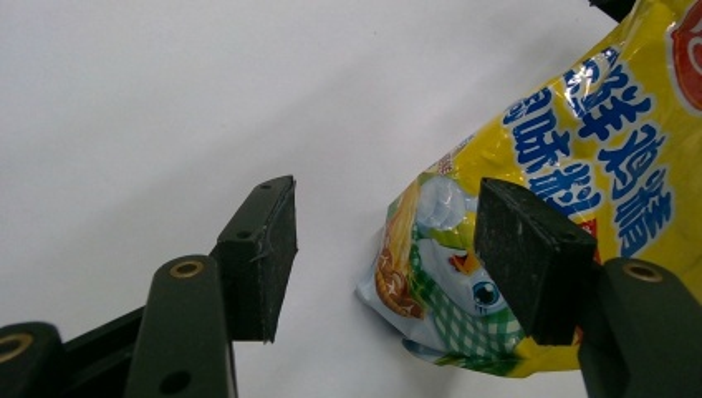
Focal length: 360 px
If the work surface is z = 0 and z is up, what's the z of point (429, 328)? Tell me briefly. Its height is 4.4 centimeters.
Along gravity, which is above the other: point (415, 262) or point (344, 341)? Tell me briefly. It's point (415, 262).
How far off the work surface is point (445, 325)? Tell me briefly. Its height is 5.5 centimeters.
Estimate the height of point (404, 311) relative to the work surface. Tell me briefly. Its height is 3.6 centimeters.
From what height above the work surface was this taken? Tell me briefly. The camera is at 20.3 centimeters.
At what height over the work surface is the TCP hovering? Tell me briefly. The tips are 11.0 centimeters up.
